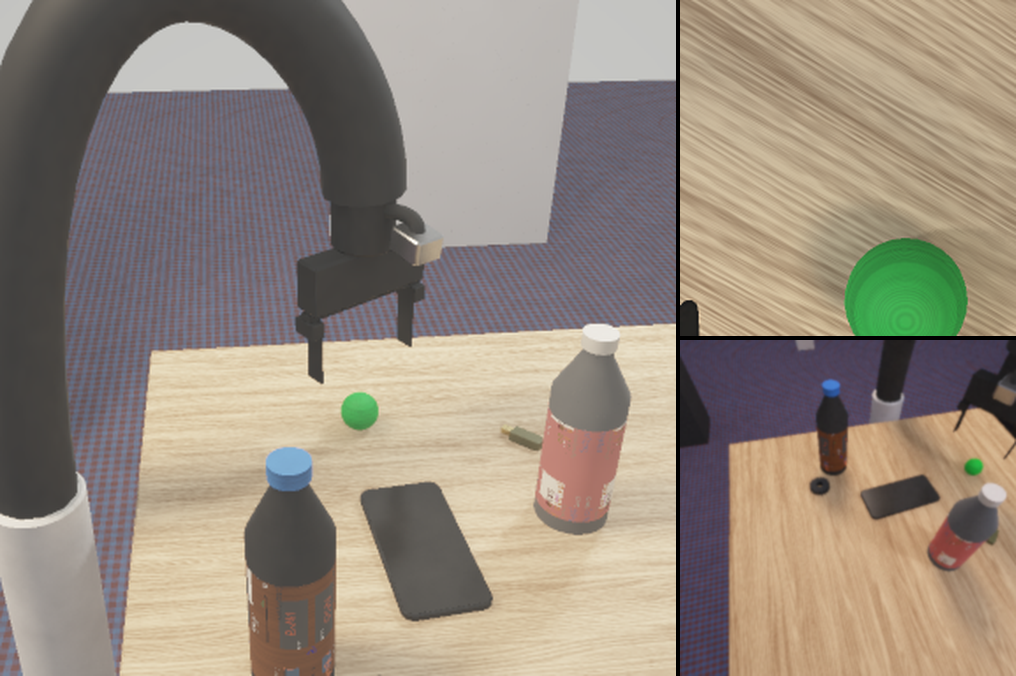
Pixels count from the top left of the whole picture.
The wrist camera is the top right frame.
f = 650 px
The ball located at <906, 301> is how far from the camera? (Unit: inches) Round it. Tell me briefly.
Looking through the camera, the ball located at <906, 301> is about 8 inches away.
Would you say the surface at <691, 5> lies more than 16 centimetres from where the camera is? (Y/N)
Y.
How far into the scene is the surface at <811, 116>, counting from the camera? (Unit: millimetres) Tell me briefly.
In this image, the depth of the surface at <811, 116> is roughly 226 millimetres.
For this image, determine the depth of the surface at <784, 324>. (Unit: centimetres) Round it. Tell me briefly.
The camera sees the surface at <784, 324> at a depth of 24 centimetres.
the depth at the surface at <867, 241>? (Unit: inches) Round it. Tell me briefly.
The estimated depth of the surface at <867, 241> from the camera is 9 inches.
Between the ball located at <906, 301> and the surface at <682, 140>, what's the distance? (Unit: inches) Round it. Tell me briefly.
From the ball located at <906, 301> to the surface at <682, 140> it is 4 inches.
